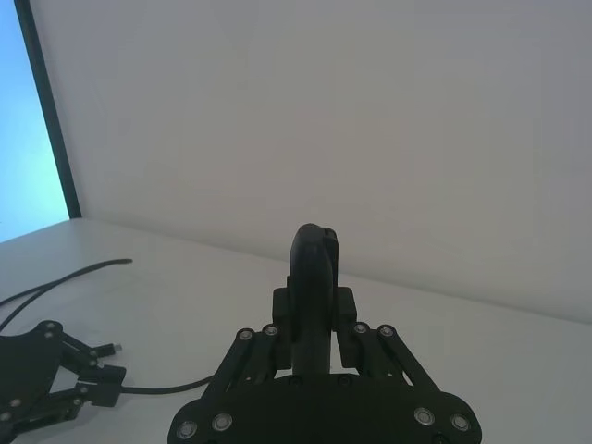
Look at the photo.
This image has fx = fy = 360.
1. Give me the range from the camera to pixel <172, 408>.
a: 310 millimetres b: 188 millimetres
a: 310 millimetres
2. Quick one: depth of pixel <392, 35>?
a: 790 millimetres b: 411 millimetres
b: 411 millimetres
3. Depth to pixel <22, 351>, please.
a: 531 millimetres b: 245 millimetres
b: 245 millimetres
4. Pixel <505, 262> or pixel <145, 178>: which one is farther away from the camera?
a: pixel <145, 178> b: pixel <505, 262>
a: pixel <145, 178>
